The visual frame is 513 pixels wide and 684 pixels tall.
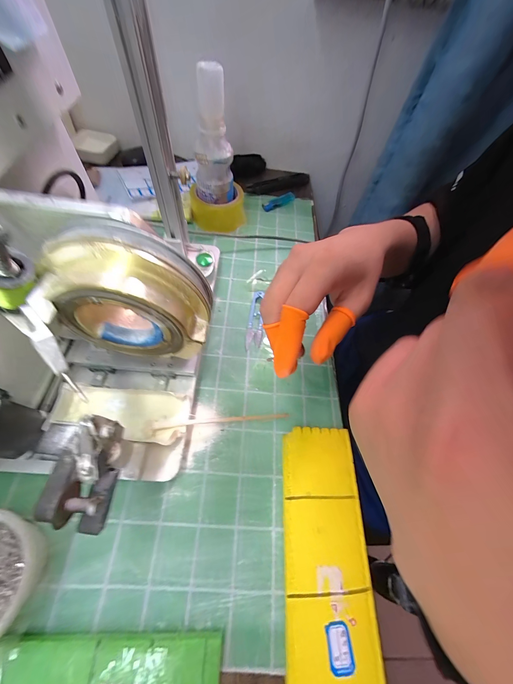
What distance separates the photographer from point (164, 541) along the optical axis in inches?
9.41

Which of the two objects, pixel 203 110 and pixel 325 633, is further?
pixel 203 110

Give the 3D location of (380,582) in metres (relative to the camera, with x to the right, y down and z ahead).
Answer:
(0.144, 0.281, 0.284)

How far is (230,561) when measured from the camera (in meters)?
0.236

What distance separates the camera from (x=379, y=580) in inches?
11.21

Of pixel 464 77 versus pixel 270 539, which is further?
pixel 464 77

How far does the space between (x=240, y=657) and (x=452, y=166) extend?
30.68 inches

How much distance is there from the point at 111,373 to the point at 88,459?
154mm

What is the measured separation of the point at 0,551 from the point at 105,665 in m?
0.127

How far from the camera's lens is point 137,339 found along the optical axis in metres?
0.206

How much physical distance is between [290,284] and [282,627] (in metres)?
0.302

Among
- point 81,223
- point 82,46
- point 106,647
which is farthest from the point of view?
point 82,46

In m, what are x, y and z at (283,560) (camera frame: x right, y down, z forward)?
(0.027, 0.215, 0.240)

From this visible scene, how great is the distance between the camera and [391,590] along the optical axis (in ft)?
0.910

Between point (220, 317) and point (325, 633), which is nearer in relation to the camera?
point (325, 633)

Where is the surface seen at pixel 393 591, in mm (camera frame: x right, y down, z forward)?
(156, 283, 276)

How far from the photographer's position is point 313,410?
1.031 feet

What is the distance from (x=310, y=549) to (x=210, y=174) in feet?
1.663

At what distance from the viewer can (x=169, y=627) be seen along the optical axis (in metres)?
0.211

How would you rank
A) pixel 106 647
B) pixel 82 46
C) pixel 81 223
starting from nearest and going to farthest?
pixel 81 223 < pixel 106 647 < pixel 82 46

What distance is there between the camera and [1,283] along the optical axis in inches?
5.48

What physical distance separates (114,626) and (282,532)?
161mm

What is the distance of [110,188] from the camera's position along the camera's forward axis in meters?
0.450
